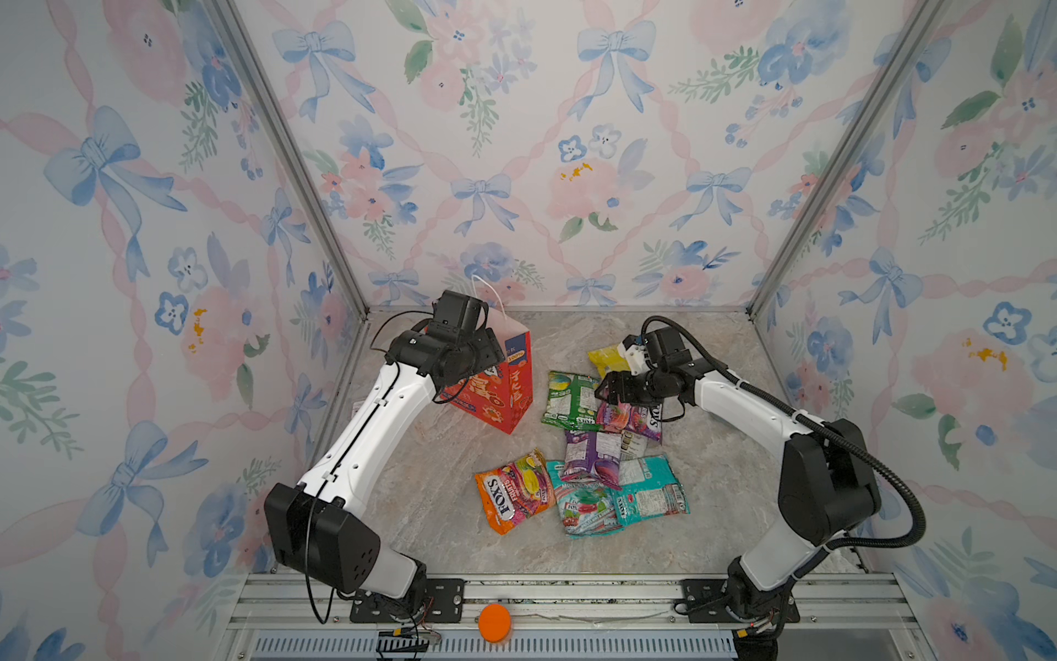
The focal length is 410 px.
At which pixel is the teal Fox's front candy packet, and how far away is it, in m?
(586, 507), 0.829 m
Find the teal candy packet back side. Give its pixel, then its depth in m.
(650, 487), 0.864 m
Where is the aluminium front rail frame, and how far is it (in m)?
(555, 616), 0.744 m
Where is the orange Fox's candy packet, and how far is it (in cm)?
(510, 494), 85.2 cm
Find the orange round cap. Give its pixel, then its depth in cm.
(494, 618), 65.0 cm
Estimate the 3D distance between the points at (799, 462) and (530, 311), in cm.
86.2
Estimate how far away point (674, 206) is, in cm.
102.1
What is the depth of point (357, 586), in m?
0.46
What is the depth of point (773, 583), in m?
0.62
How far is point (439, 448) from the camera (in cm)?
95.2
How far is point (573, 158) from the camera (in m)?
0.93
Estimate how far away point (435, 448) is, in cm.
95.3
